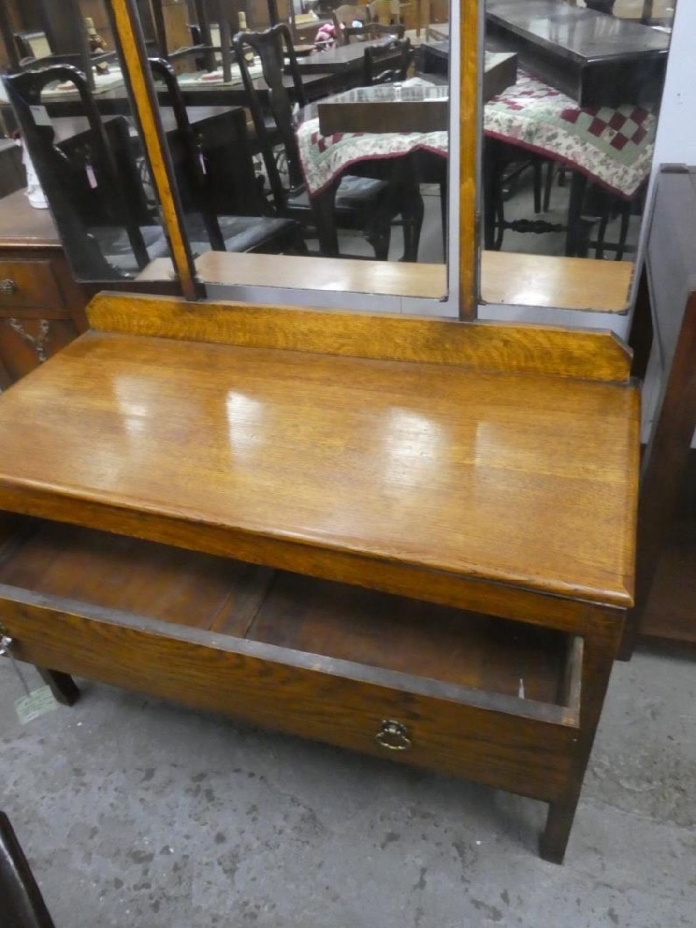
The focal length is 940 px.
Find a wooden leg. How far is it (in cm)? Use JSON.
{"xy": [586, 734], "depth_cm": 157.6}
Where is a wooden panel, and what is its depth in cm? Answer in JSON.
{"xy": [369, 334], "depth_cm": 195.7}
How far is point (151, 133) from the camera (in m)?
1.98
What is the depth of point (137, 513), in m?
1.67
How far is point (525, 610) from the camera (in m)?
1.50
